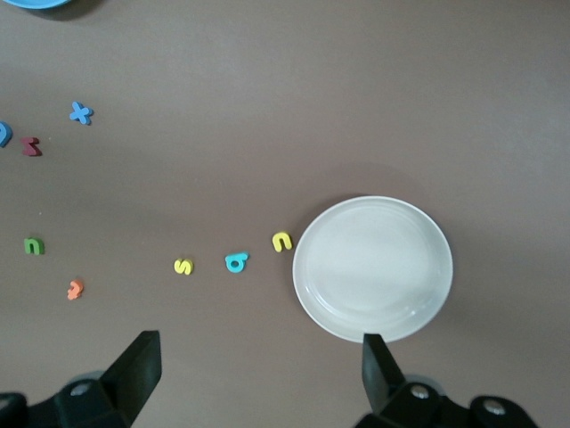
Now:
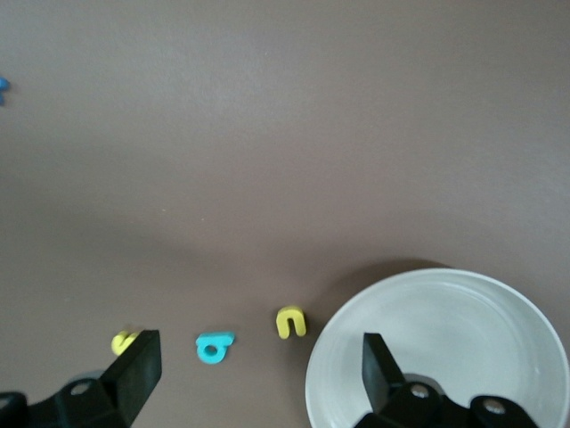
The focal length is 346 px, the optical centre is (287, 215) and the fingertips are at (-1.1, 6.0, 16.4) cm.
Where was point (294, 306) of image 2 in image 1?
[283, 231]
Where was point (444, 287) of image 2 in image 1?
[374, 209]
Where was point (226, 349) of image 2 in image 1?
[244, 262]
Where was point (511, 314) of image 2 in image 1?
[417, 222]
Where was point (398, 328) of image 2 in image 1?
[348, 238]
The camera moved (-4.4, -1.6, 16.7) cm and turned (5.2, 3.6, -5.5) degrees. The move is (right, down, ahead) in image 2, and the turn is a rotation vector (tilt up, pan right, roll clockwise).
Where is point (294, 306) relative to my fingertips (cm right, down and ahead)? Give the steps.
In image 1: (283, 231)
Lens distortion: small
Without the rotation = (283, 231) rotated by (-5.2, -3.6, 5.5) degrees = (258, 261)
Parallax in y = 261 − 306 = -45 px
Pixels from centre = 261 − 215 = 46 px
Depth = (focal length × move down − pixels from centre × move ahead) / parallax = (346 × (-1.6) − 46 × 16.7) / (-45) = (-553.6 − 768.2) / (-45) = -1321.8 / (-45) = 29.4 cm
Right of the camera = (x − centre x) × depth / focal length = (294 − 287) × 29.4 / 346 = 0.6 cm
Down from the camera = (y − centre y) × depth / focal length = (306 − 215) × 29.4 / 346 = 7.7 cm
Offset = (right, down, depth) − fingertips = (0.6, 7.7, 29.4) − (-1.1, 6.0, 16.4) = (1.7, 1.7, 13.0) cm
Between the fingers? no
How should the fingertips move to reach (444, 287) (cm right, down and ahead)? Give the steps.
In image 1: (374, 209)
Lens distortion: small
Without the rotation = (374, 209) rotated by (-5.2, -3.6, 5.5) degrees = (350, 248)
Parallax in x = 350 − 444 = -94 px
Pixels from centre = 350 − 287 = 63 px
Depth = (focal length × move right − pixels from centre × move ahead) / parallax = (346 × (-4.4) − 63 × 16.7) / (-94) = (-1522.4 − 1052.1) / (-94) = -2574.5 / (-94) = 27.4 cm
Right of the camera = (x − centre x) × depth / focal length = (444 − 287) × 27.4 / 346 = 12.4 cm
Down from the camera = (y − centre y) × depth / focal length = (287 − 215) × 27.4 / 346 = 5.7 cm
Offset = (right, down, depth) − fingertips = (12.4, 5.7, 27.4) − (-1.1, 6.0, 16.4) = (13.5, -0.3, 11.0) cm
Between the fingers? no
